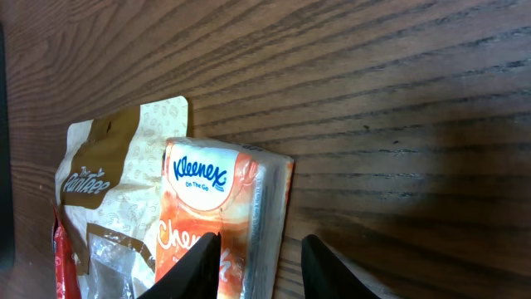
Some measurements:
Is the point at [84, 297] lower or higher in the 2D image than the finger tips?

Lower

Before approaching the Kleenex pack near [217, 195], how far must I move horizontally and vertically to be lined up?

Left by 1.7 cm / up by 1.2 cm

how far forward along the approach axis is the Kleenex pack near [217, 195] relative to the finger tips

1.3 cm

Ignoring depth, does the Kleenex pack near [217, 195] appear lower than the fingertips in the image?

No

